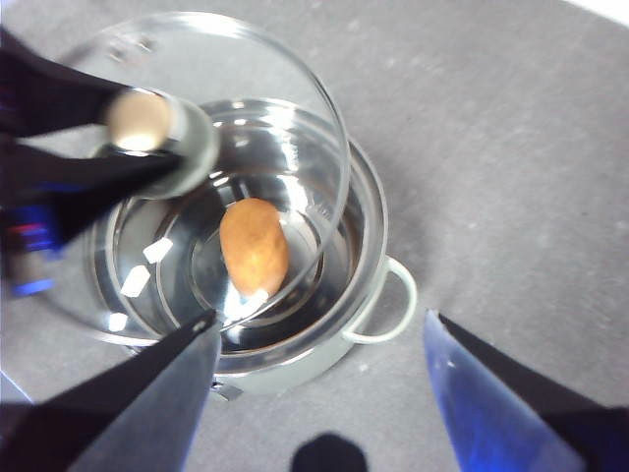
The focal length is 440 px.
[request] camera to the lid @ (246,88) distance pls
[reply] ~22.2 inches
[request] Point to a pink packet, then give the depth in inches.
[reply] can't see any pink packet
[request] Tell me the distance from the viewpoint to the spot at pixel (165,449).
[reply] ~3.7 inches
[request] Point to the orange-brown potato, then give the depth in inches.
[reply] (254,246), 14.4 inches
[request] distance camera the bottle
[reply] can't see any bottle
